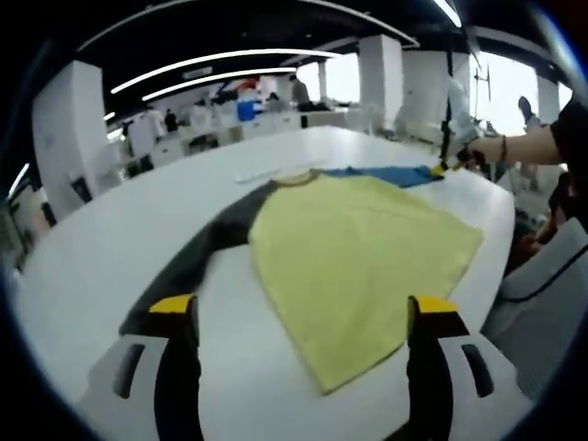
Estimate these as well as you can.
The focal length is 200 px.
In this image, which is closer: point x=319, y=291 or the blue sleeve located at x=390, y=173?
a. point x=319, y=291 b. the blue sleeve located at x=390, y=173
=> a. point x=319, y=291
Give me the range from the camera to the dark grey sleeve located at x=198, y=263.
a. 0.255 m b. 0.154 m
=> a. 0.255 m
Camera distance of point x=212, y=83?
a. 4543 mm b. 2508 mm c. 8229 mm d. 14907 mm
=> a. 4543 mm
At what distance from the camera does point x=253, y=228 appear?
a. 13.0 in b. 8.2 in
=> a. 13.0 in
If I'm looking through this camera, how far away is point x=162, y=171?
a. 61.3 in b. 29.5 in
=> b. 29.5 in
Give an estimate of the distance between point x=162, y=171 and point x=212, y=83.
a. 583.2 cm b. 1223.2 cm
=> a. 583.2 cm
